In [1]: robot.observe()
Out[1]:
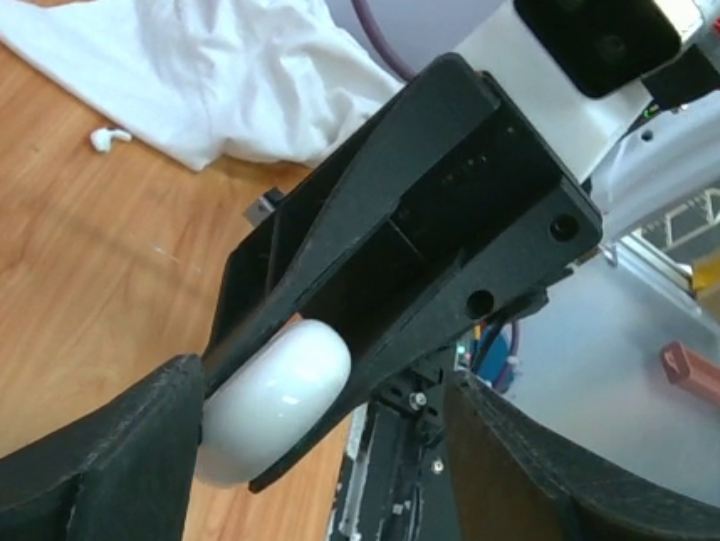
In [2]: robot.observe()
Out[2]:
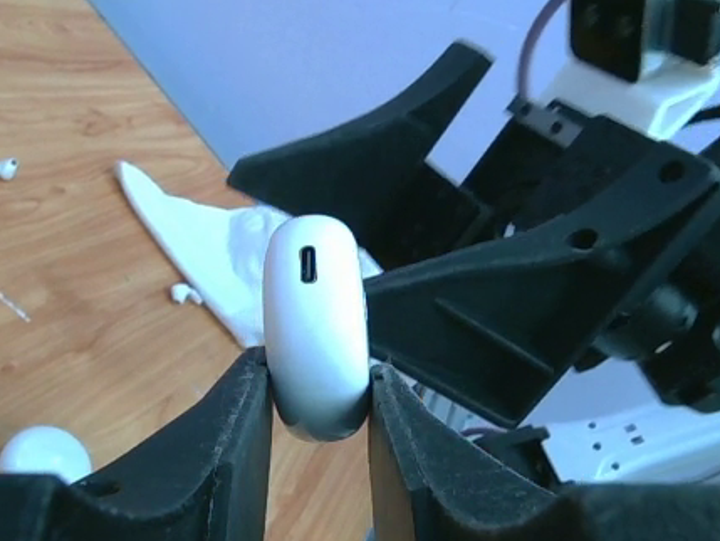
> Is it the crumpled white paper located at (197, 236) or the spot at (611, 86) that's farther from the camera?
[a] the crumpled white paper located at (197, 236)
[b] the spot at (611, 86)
[a] the crumpled white paper located at (197, 236)
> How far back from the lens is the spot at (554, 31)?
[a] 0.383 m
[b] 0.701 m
[b] 0.701 m
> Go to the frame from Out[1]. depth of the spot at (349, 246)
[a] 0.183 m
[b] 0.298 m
[a] 0.183 m
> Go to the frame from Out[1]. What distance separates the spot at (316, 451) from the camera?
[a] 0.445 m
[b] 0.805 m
[a] 0.445 m
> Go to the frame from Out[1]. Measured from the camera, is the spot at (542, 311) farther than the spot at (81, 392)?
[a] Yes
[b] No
[a] Yes
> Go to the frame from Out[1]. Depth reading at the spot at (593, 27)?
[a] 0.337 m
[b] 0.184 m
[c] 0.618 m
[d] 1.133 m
[b] 0.184 m
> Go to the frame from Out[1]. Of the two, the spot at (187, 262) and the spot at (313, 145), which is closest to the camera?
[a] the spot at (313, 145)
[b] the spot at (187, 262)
[b] the spot at (187, 262)
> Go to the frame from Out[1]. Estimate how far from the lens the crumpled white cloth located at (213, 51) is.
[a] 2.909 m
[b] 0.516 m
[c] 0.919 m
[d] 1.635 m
[b] 0.516 m
